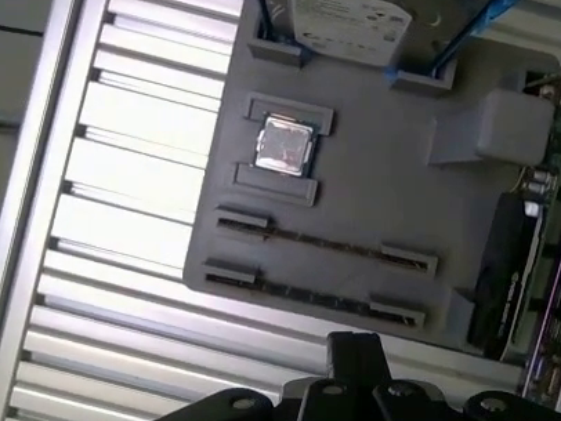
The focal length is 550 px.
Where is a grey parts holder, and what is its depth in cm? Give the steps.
Pixel: (372, 240)
Endpoints: (336, 321), (390, 77)
Span in pixels = √((390 - 336)² + (321 - 77)²) = 250 px
True span ≈ 16.5 cm
Depth = focal length × true span / span in pixels = 550 × 16.5 / 250 = 36.3 cm
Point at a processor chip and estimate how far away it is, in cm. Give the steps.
Pixel: (285, 140)
Endpoints: (257, 138), (311, 151)
Span in pixels = √((311 - 257)² + (151 - 138)²) = 56 px
True span ≈ 3.5 cm
Depth = focal length × true span / span in pixels = 550 × 3.5 / 56 = 34.4 cm
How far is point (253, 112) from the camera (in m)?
0.354
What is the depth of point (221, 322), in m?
0.370
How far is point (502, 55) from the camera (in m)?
0.364
